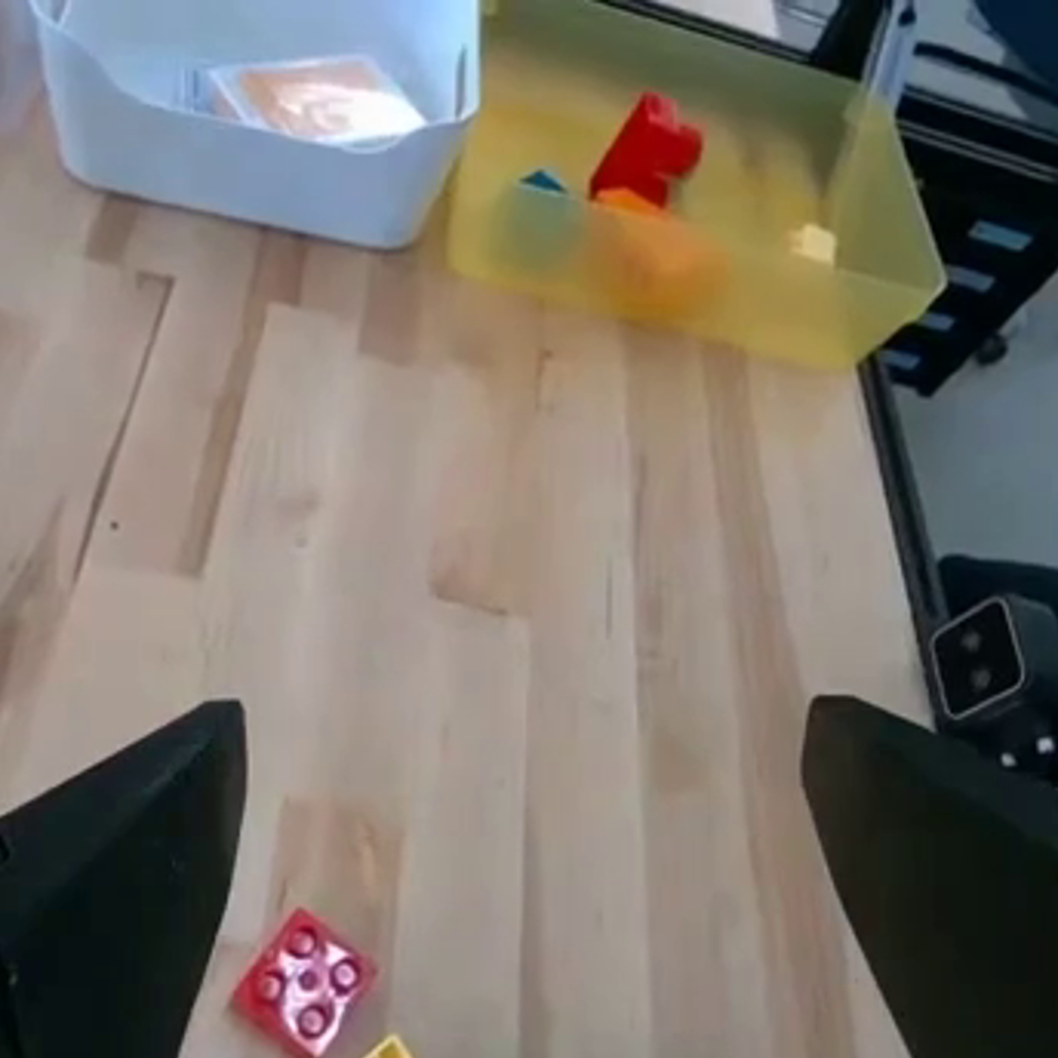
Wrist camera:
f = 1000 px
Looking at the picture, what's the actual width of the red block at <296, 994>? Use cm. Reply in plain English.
From the image, the width of the red block at <296, 994> is estimated at 2.9 centimetres.
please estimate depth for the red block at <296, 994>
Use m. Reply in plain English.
The red block at <296, 994> is at a depth of 0.294 metres.
